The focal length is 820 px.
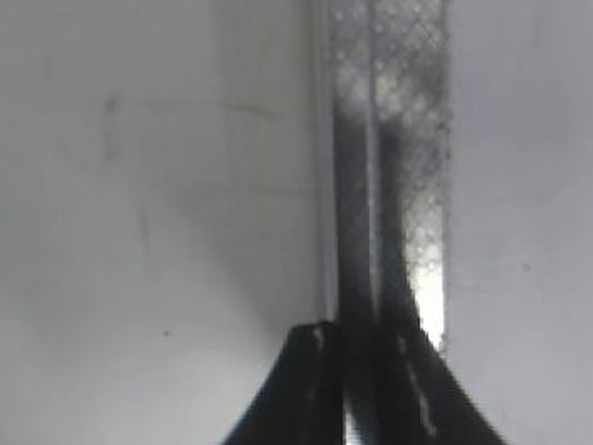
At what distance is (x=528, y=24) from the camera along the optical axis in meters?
0.110

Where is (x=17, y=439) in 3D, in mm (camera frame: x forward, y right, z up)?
(128, -41, -32)

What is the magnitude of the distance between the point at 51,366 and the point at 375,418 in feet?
0.172

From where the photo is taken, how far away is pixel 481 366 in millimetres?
127

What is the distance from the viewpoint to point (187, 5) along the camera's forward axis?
108 mm

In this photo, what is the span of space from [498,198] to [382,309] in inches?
0.92

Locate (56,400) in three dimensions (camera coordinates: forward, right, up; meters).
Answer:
(0.127, -0.035, -0.026)

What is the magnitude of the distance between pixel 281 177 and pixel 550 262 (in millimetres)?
42

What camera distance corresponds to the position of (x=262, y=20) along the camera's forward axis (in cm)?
10.9

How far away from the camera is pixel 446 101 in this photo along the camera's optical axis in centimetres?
11.3

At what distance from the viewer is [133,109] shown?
0.369 ft

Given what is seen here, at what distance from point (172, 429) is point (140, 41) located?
2.34 inches

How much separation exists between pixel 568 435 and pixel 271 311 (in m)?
0.052

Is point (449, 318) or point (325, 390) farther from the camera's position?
point (449, 318)

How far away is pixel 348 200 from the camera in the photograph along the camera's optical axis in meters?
0.116

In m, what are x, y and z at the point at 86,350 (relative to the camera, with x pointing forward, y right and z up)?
(0.124, -0.031, -0.019)

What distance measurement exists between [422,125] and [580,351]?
0.146ft

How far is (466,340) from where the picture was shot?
125mm

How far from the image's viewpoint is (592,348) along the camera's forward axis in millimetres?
127
